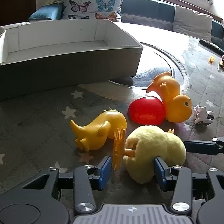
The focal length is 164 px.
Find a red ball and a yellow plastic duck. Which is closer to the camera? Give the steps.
Red ball: pixel (147, 112), depth ≈ 24.2 cm
Yellow plastic duck: pixel (99, 129), depth ≈ 18.7 cm
Depths: 18.7 < 24.2
Answer: yellow plastic duck
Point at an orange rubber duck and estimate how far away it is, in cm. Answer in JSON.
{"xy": [174, 99], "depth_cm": 24.1}
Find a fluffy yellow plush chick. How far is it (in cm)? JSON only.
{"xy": [153, 152], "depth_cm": 14.9}
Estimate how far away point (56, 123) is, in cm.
21.1
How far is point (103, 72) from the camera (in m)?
0.278
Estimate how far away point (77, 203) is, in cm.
6.4
